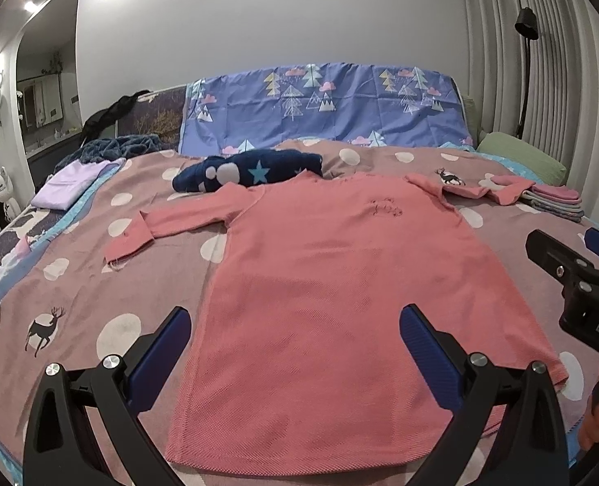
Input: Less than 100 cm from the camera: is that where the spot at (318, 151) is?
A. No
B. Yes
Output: B.
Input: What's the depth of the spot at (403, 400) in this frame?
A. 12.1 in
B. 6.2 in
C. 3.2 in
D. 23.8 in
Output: B.
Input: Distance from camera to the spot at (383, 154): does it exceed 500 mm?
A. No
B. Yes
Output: B.
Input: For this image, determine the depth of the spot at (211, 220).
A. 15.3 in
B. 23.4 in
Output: A.
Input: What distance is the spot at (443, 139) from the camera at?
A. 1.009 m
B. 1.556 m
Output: A.
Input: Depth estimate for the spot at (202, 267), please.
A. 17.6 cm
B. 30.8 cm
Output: B.
